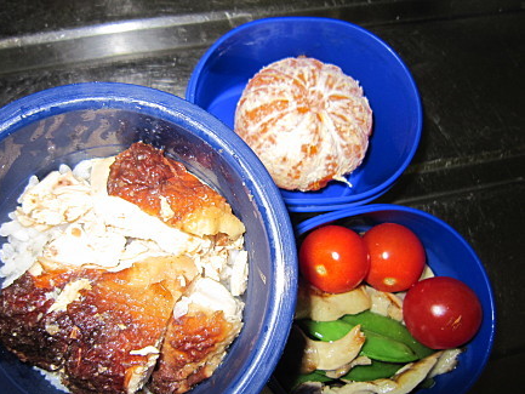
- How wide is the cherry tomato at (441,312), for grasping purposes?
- Around 0.031 meters across.
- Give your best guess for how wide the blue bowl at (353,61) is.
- 0.094 meters, roughly.
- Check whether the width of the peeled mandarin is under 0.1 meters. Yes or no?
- Yes
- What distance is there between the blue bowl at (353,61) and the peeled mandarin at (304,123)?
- That's roughly 0.046 meters.
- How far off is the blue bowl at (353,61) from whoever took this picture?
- Estimated at 0.297 meters.
